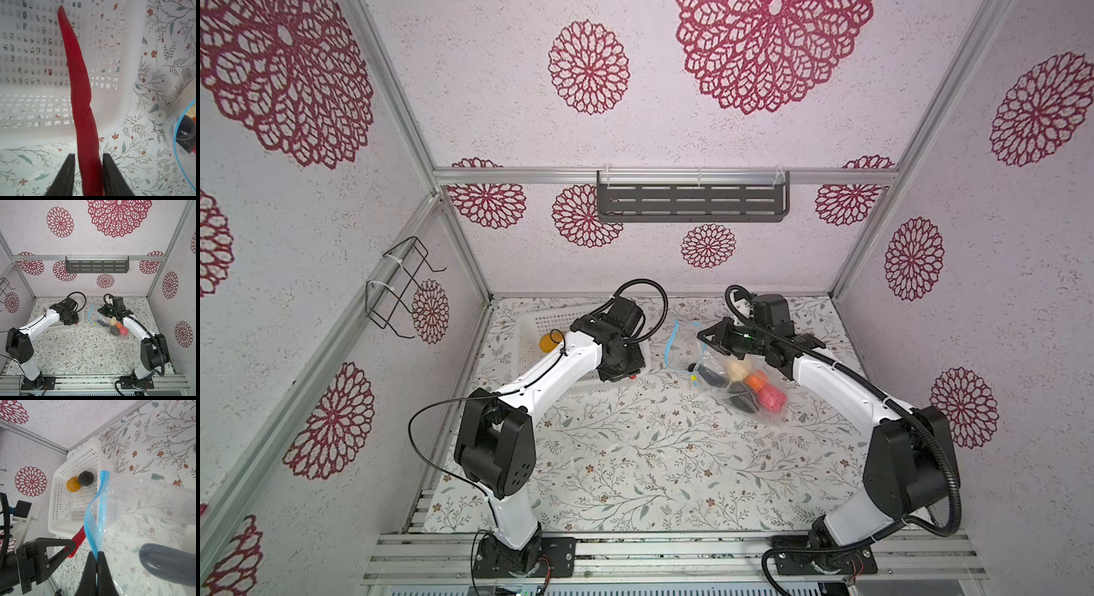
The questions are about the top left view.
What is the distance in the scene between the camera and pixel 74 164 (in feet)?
0.26

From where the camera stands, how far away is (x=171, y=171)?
14.25 inches

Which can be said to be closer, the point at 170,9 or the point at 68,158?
the point at 68,158

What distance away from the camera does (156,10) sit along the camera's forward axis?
0.820 feet

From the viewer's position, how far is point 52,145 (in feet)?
0.71

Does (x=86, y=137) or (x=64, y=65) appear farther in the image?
(x=64, y=65)

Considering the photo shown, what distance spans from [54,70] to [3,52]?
0.266 ft

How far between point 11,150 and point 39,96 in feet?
0.35

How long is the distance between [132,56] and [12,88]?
0.624ft

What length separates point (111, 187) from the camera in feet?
0.21

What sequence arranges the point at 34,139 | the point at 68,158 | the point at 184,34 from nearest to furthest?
the point at 68,158 → the point at 34,139 → the point at 184,34

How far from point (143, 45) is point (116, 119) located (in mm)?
197

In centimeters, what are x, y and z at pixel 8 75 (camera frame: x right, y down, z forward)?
(-14.8, -3.6, 16.8)

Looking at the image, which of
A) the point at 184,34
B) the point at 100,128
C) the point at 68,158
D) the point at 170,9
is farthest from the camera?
the point at 184,34

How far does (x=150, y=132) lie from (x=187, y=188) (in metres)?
0.28

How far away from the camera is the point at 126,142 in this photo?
28.2 cm

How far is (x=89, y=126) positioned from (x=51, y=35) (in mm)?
164

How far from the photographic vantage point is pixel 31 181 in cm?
21.3

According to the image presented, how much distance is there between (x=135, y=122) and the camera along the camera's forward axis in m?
0.28

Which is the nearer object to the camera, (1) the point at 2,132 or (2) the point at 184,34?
(1) the point at 2,132

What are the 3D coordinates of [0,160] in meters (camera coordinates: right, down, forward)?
(-0.180, 0.108, 0.187)

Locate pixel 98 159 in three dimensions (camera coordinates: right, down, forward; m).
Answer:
(0.000, 0.048, 0.092)

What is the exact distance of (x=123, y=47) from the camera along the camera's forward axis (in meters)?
0.13
